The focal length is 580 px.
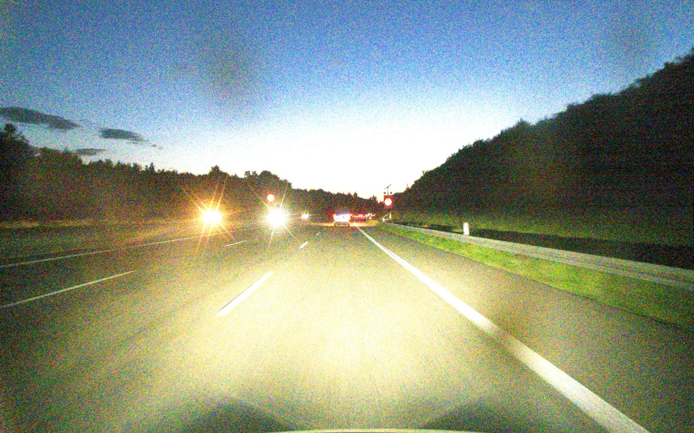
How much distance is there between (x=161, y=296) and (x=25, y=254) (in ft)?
34.9

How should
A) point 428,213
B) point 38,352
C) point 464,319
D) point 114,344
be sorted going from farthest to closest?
point 428,213
point 464,319
point 114,344
point 38,352

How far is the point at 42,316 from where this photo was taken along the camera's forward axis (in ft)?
27.8

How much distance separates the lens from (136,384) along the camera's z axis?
17.0ft

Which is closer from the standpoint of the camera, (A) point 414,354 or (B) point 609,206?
(A) point 414,354

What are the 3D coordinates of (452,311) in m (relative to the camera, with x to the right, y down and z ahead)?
(1.61, 1.51, 9.41)

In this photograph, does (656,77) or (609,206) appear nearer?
(609,206)

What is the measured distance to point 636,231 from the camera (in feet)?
60.9

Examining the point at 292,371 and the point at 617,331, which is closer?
the point at 292,371

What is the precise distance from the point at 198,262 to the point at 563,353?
1357 cm

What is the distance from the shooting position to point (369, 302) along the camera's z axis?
10.3m

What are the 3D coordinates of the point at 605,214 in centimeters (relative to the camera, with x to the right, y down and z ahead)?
(1020, 5, 2350)

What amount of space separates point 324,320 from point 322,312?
0.65 m

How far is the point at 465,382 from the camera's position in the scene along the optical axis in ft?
17.8

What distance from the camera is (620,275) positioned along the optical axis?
12.2m

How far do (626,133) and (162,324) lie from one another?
31710 mm

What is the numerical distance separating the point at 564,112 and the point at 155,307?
230 ft

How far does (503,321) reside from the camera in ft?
27.9

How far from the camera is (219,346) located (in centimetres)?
673

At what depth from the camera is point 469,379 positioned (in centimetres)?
552

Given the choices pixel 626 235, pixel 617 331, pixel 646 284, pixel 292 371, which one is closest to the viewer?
pixel 292 371

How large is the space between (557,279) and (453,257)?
7.90 m

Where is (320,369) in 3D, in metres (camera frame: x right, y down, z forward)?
(-0.33, 1.51, 5.89)
